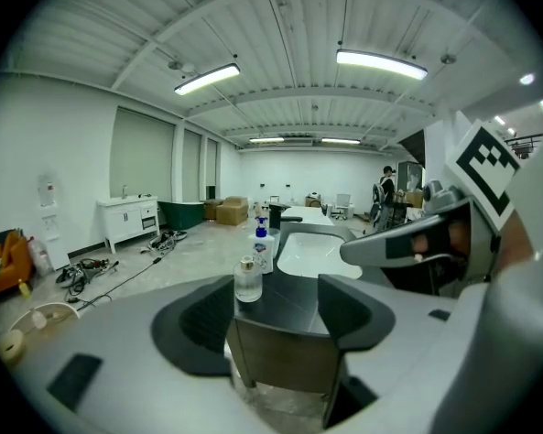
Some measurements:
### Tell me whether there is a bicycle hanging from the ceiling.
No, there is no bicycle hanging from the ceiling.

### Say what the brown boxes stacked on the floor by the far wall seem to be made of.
They seem to be made of cardboard.

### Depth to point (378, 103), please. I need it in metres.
1.77 metres

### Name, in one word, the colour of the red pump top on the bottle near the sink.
Blue

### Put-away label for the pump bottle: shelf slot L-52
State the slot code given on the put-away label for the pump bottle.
Slot L-52

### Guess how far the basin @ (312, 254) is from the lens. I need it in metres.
0.68 metres

